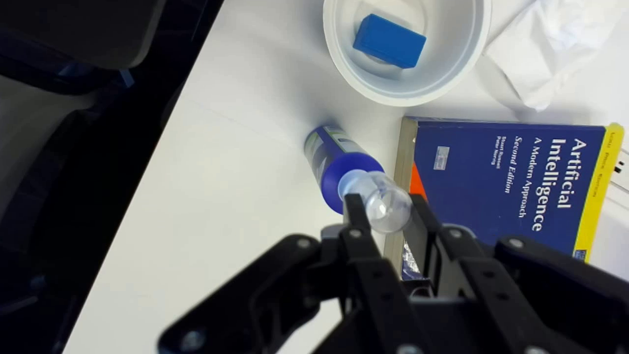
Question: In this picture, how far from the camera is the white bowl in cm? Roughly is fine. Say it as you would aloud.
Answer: thirty-seven centimetres

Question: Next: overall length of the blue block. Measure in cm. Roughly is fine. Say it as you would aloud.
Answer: seven centimetres

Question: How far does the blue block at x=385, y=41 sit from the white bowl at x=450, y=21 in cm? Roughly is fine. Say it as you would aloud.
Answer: eight centimetres

